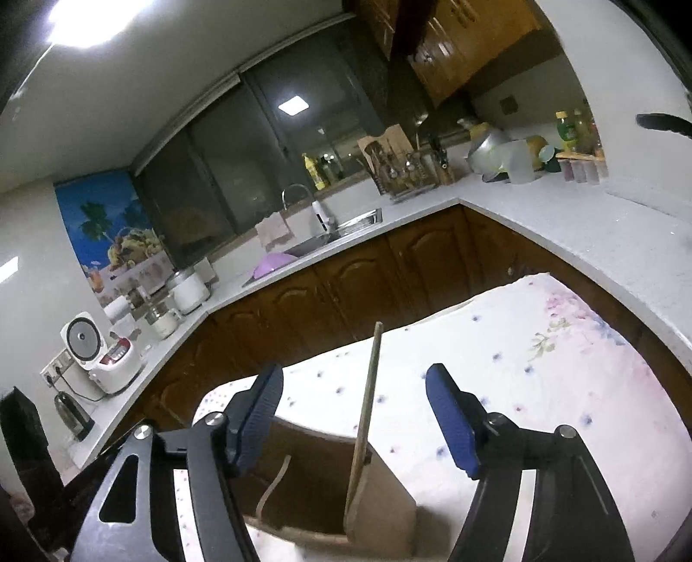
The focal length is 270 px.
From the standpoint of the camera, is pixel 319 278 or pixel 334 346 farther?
pixel 334 346

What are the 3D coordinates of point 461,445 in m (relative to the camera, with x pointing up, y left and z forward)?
(-0.048, -0.035, 0.071)

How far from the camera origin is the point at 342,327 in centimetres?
134.2

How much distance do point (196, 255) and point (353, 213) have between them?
1.424 meters

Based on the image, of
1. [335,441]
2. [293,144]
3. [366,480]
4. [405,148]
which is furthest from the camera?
[293,144]

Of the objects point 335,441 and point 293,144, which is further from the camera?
point 293,144

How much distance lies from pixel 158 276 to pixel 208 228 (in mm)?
594

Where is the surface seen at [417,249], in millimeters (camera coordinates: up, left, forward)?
(209, -289, 1130)

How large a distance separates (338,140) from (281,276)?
1035 mm

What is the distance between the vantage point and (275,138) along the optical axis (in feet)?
5.238

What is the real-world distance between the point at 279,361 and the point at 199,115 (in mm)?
1999

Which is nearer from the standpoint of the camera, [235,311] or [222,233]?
[235,311]

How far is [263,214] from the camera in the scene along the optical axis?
6.003 ft

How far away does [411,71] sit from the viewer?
1.265 metres

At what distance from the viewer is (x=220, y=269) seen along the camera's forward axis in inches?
74.32

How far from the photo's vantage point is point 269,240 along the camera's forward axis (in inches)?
67.73

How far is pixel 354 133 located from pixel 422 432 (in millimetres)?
1767

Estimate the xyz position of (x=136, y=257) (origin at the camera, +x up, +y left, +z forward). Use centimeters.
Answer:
(31.5, 171.9, 161.0)

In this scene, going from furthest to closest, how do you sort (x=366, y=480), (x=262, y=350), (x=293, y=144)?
(x=293, y=144), (x=262, y=350), (x=366, y=480)

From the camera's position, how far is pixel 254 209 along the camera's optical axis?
71.82 inches

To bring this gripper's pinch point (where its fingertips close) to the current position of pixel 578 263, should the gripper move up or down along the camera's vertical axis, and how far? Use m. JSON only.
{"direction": "up", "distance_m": 0.092}

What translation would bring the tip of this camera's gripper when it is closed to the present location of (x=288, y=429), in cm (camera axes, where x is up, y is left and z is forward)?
(-5.4, 4.4, 3.4)

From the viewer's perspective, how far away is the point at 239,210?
72.50 inches

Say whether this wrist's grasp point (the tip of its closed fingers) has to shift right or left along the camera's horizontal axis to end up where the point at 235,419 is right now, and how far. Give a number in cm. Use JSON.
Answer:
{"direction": "left", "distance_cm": 3.9}

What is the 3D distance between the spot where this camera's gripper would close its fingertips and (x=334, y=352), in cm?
38.3

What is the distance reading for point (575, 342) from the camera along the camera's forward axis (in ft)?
0.836

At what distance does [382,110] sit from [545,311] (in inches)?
65.26
